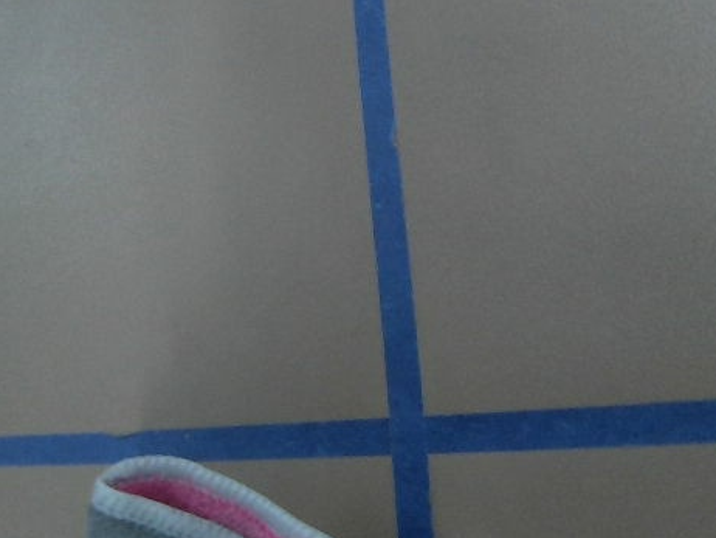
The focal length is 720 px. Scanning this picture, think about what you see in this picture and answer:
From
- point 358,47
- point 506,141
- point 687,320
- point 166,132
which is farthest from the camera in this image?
point 166,132

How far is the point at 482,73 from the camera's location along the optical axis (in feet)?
0.67

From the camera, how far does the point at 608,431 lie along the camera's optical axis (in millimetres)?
179

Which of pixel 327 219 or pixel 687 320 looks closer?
pixel 687 320

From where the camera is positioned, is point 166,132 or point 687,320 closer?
point 687,320

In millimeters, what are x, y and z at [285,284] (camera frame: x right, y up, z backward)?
(-22, -5, -218)

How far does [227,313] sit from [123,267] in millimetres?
45

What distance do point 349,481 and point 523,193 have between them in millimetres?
93

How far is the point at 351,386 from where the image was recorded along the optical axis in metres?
0.20

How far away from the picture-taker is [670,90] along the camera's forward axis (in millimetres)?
184

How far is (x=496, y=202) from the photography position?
0.20 meters

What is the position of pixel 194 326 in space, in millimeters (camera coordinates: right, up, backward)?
(-52, -18, -228)

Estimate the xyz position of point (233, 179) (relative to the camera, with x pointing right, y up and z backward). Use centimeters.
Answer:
(-4.0, 2.9, -23.1)

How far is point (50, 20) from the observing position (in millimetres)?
273

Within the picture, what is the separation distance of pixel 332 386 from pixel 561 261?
73mm

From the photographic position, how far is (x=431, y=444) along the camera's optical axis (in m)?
0.19

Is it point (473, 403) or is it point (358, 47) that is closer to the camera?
point (473, 403)

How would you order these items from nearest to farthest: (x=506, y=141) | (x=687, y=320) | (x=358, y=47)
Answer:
1. (x=687, y=320)
2. (x=506, y=141)
3. (x=358, y=47)

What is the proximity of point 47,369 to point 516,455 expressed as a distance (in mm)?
161

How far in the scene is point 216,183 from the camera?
233mm

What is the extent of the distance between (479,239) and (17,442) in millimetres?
172

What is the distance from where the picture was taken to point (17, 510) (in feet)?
0.80

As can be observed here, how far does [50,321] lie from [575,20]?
197 mm
